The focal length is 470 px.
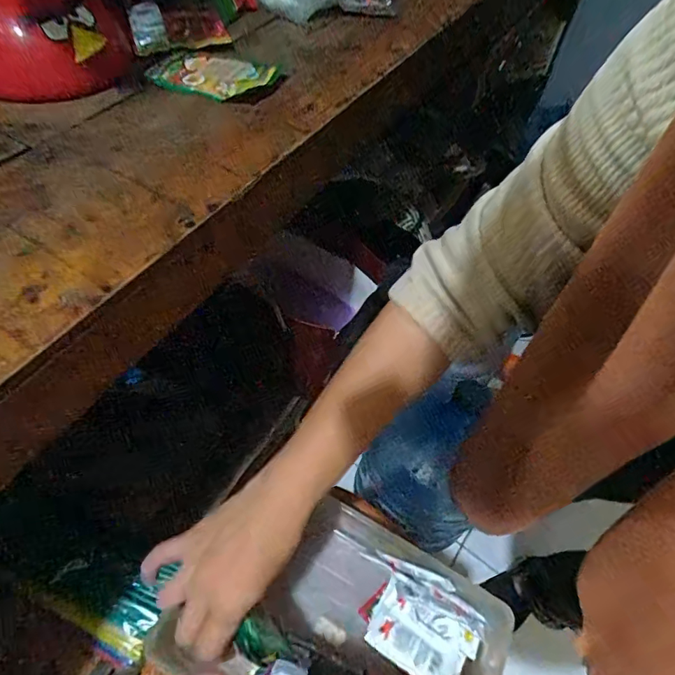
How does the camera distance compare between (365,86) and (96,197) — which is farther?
(365,86)

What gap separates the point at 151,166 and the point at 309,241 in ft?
1.194

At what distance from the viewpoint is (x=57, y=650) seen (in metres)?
0.490

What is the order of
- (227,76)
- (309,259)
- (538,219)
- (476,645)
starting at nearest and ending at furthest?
(538,219) < (227,76) < (476,645) < (309,259)

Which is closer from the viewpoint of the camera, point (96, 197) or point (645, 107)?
point (645, 107)

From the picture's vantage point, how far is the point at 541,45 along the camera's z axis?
1.234 meters

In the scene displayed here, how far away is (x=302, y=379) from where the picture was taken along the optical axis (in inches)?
27.49

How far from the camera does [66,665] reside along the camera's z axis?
1.611 feet

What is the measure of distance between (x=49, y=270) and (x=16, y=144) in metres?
0.134

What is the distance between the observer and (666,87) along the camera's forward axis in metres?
0.202

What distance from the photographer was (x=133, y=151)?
32.7 centimetres

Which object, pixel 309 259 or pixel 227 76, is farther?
pixel 309 259

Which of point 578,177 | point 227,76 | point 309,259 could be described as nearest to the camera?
point 578,177

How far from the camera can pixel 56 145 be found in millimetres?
329

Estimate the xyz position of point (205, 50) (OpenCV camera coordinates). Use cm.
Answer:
(-11.9, -25.8, 42.0)

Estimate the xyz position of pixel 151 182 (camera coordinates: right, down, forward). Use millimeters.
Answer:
(-125, -105, 314)

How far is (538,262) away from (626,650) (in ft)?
1.124

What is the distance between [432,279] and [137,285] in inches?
8.07

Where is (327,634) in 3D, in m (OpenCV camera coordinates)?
(-0.010, 0.295, 0.463)

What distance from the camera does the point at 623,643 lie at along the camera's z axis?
15.41 inches

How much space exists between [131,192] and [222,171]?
6.2cm

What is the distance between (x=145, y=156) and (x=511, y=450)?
0.339 m

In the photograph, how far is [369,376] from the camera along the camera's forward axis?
0.360m
